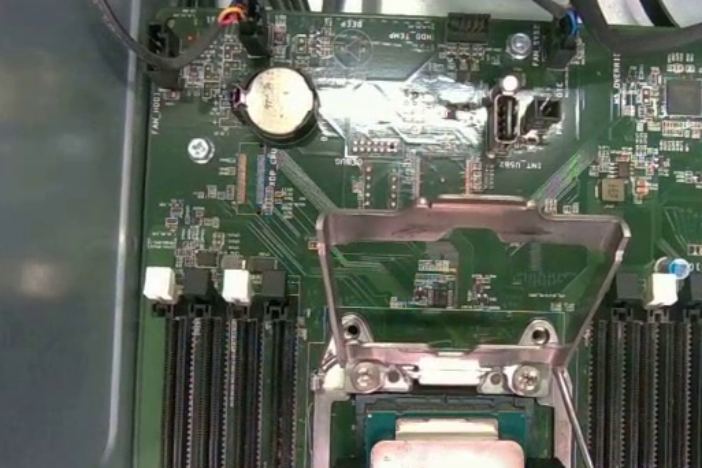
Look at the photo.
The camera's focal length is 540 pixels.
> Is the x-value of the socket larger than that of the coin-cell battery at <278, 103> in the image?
yes
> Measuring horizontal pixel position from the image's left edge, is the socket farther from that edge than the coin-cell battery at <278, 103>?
yes
